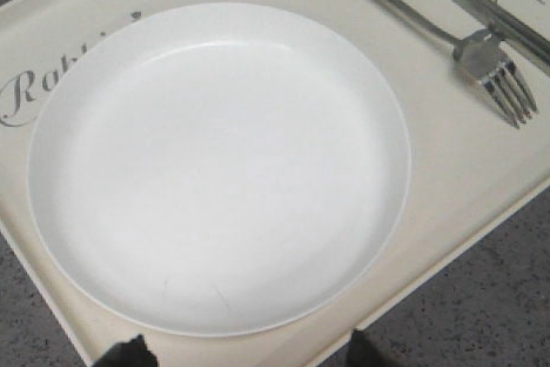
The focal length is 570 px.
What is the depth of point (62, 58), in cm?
32.9
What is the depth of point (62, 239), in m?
0.272
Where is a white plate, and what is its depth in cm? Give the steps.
Position in the image: (219, 169)
Edge pixels: (28, 169), (409, 169)
Apparent span = 409 - 28 = 381 px
Real span ≈ 18.4 cm
Distance from the camera = focal length * real span / apparent span = 570 * 18.4 / 381 = 27.5 cm
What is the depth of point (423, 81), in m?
0.311
